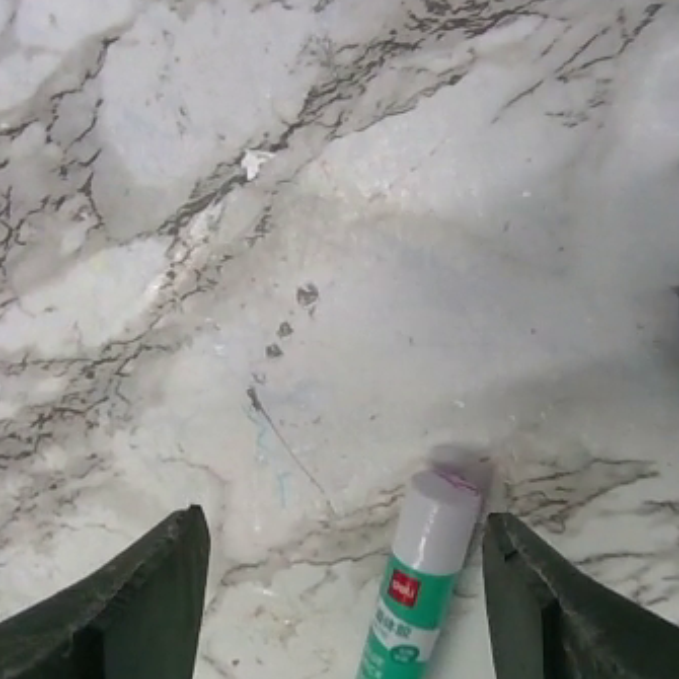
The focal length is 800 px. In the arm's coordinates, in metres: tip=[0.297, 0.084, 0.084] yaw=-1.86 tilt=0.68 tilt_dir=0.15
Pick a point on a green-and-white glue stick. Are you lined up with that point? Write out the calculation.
Green-and-white glue stick: pixel (442, 505)
Spot straight below the gripper: (443, 432)
Gap right in the picture ≈ 0.004 m
Gap up in the picture ≈ -0.014 m
Picture right, in the arm's axes = (cos(yaw), sin(yaw)) = (cos(-1.86), sin(-1.86)) = (-0.285, -0.958)
Picture up, in the arm's axes = (-sin(yaw), cos(yaw)) = (0.958, -0.285)
Move = gap right * picture right + gap up * picture up = 0.004 * (-0.285, -0.958) + (-0.014) * (0.958, -0.285) = (-0.015, 0.000) m
Goal = tip + move = (0.297, 0.084) + (-0.015, 0.000) = (0.282, 0.084) m
Distance to move = sqrt((-0.015)^2 + 0.000^2) = 0.015 m
Lined up (within 0.02 m)? 0.015 < 0.02, so yes
